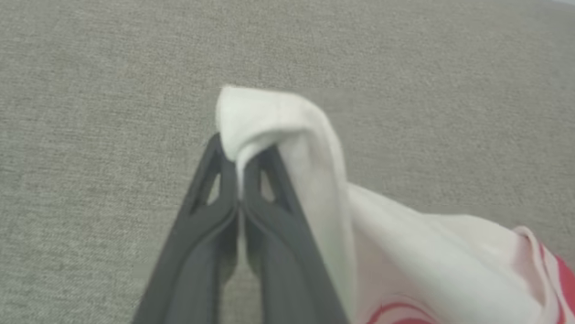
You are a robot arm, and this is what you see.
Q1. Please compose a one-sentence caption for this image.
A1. A gripper holds a piece of white fabric with red markings above a plain grey surface.

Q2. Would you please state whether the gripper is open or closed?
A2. The gripper is closed, with its fingertips pinching the material between them.

Q3. closer to camera: point column 502, row 287 or the point at column 273, row 130?
A3. the point at column 273, row 130

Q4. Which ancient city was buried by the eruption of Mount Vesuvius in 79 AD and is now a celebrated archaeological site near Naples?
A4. Pompeii

Q5. Point column 109, row 87 is how far from the camera? In centimeters, please. No need to be exact.
A5. about 23 centimetres

Q6. How much further away from here is point column 172, row 5 than point column 555, row 230? In centimeters, please. No need to be exact.
A6. about 6 centimetres

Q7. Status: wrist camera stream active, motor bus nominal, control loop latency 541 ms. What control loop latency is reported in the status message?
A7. 541 ms

Q8. Please give distance of the point at column 273, row 130 from point column 502, row 287. In centimeters, please. No need to be exact.
A8. about 8 centimetres

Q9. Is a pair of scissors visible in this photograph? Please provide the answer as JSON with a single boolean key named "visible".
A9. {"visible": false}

